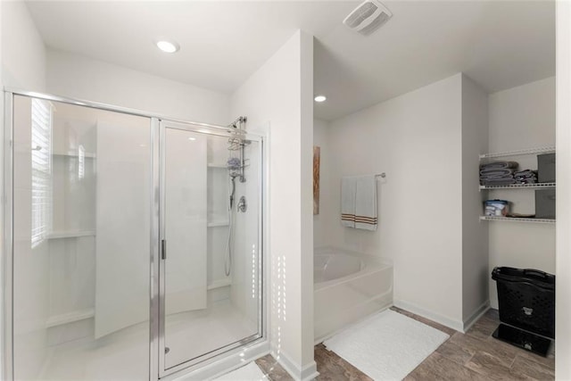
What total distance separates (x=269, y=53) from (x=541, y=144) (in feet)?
9.03

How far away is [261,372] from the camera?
171 cm

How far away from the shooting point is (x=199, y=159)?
2098 millimetres

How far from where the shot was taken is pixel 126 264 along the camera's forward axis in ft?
6.16

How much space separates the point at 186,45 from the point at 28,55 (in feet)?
3.24

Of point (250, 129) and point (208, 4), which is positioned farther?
point (250, 129)

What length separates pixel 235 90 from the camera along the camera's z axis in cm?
269

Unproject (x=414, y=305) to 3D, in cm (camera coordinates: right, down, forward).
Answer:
(141, 126, 259)

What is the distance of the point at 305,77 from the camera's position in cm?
170

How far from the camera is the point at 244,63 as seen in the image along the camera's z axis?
2146mm

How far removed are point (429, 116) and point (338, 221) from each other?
5.82 feet

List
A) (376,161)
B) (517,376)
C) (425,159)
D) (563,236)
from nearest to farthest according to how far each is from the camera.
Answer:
(563,236)
(517,376)
(425,159)
(376,161)

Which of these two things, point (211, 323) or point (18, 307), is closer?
point (18, 307)

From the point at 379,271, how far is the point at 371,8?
2406 millimetres

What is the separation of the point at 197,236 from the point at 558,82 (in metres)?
2.24

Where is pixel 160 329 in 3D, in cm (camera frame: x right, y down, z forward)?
(-90, 100, 170)

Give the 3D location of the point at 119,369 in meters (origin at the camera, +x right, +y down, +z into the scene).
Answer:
(-1.15, 1.25, 1.65)

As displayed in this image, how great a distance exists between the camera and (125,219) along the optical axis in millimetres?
1889

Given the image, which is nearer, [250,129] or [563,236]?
[563,236]

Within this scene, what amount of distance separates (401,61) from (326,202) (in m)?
2.10

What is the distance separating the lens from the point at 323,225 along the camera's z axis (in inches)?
145

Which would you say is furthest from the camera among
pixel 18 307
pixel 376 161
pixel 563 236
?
pixel 376 161

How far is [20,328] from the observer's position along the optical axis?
51.9 inches
